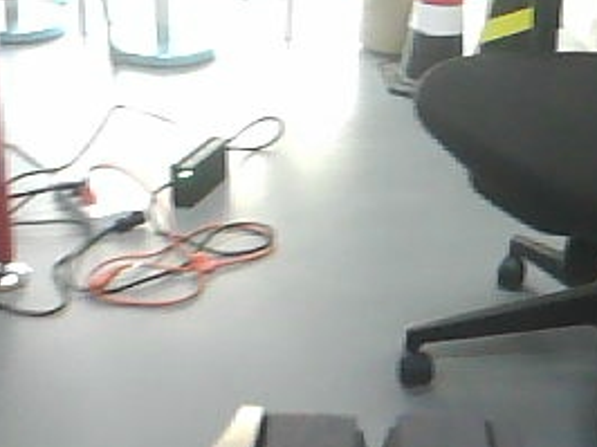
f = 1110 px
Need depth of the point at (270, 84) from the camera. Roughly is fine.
9 ft
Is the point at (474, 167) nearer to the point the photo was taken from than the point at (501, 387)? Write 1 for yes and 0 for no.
1
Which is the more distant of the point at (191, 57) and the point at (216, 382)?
the point at (191, 57)
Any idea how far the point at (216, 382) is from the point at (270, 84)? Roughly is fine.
4 ft
